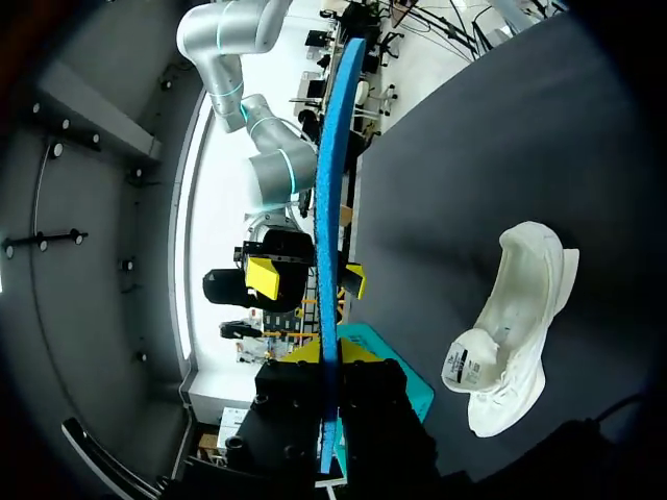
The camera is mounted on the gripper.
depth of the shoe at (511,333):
18 centimetres
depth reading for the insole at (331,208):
7 centimetres
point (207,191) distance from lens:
286 centimetres
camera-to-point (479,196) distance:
30 centimetres
